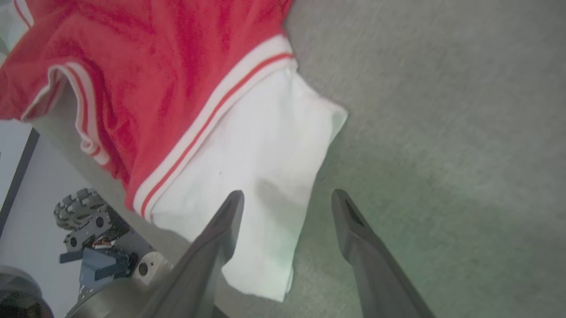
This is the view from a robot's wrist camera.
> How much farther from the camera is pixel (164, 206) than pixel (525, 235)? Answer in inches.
2.6 in
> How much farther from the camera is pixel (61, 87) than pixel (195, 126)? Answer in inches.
2.0 in
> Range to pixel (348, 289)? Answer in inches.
4.7 in
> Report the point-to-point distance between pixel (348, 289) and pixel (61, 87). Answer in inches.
11.7 in
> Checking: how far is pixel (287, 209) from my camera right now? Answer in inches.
5.2 in
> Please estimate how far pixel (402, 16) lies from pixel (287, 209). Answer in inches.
4.7 in
